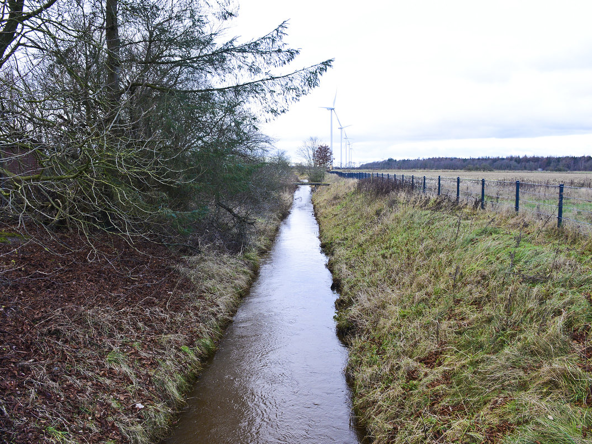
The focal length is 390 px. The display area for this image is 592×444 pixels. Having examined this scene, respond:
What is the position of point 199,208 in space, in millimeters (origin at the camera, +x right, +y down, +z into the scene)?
(-2409, -338, 9784)

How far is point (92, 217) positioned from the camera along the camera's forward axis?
829 centimetres

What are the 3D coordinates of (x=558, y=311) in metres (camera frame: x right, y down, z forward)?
(3.14, 1.06, 4.74)

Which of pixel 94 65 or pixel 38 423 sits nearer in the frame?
pixel 38 423

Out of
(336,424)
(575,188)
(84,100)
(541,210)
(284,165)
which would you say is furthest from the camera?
(284,165)

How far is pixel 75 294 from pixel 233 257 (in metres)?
5.95

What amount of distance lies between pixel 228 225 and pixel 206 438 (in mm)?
8727

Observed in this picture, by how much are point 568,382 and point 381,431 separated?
1978mm

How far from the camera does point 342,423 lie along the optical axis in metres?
5.00

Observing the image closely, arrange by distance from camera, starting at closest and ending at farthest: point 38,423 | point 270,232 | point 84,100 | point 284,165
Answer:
point 38,423 → point 84,100 → point 270,232 → point 284,165

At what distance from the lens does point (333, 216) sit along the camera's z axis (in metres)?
20.5

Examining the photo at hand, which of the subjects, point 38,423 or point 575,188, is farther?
point 575,188

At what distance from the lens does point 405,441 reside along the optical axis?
4112mm

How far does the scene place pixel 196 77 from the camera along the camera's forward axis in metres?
9.15

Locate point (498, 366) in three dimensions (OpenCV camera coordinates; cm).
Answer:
(218, 155, 426)

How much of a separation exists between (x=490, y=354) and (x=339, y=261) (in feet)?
23.5

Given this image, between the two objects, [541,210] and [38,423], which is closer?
[38,423]

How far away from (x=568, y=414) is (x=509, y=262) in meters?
3.36

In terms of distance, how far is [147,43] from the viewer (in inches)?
346

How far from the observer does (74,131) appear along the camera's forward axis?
19.8 ft

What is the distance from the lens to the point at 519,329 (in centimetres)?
474

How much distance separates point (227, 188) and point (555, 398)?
8.00m

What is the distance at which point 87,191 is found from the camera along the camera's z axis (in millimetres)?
6815
